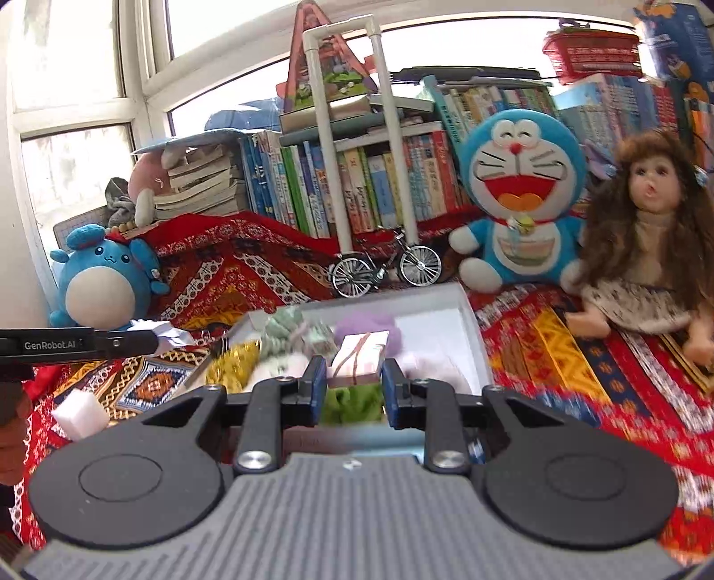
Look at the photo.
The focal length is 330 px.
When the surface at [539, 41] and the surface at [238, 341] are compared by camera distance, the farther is the surface at [539, 41].
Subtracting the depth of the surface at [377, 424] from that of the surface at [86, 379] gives 19 centimeters.
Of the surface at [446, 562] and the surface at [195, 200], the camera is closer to the surface at [446, 562].
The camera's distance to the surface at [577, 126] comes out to 43 centimeters.
